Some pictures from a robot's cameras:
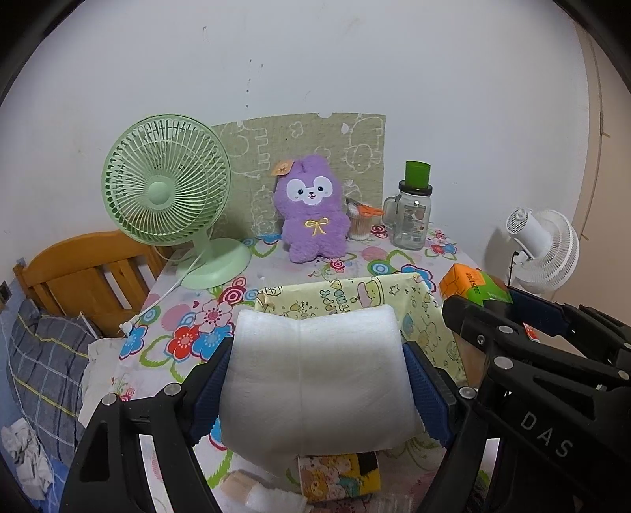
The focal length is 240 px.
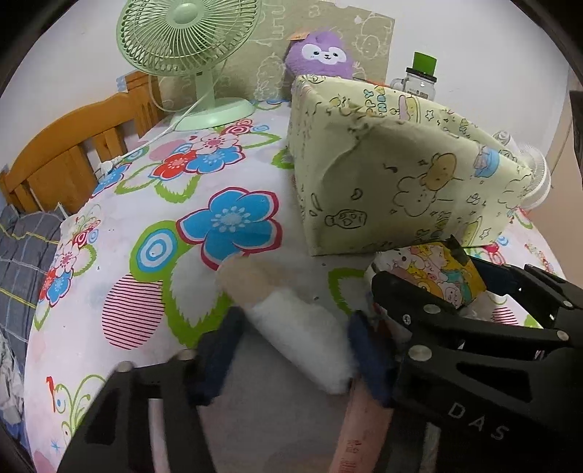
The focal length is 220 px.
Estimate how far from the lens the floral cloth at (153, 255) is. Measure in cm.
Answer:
about 15.0 centimetres
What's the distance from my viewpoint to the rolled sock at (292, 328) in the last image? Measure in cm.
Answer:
about 10.6 centimetres
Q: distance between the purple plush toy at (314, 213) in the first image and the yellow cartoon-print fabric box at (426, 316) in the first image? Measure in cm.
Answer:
about 28.8 centimetres
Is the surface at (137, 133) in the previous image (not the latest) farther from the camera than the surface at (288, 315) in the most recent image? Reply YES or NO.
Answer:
YES
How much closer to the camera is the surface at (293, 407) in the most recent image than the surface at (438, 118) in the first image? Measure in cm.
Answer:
36.2 centimetres
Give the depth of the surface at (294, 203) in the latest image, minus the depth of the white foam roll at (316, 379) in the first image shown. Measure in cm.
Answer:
9.6 centimetres
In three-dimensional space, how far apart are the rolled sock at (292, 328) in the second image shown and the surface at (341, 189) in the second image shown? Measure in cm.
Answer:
about 7.1 centimetres
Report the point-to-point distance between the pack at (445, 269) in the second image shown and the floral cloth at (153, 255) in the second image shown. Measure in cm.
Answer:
about 20.3 centimetres
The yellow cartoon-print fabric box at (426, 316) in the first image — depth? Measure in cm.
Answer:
about 25.3 centimetres
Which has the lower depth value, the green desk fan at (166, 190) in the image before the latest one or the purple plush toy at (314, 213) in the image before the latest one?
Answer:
the green desk fan
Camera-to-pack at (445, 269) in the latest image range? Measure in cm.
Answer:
about 11.1 centimetres
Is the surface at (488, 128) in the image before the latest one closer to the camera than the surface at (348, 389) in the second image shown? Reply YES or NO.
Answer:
NO
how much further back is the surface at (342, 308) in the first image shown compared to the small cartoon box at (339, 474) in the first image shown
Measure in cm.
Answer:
about 12.5 centimetres
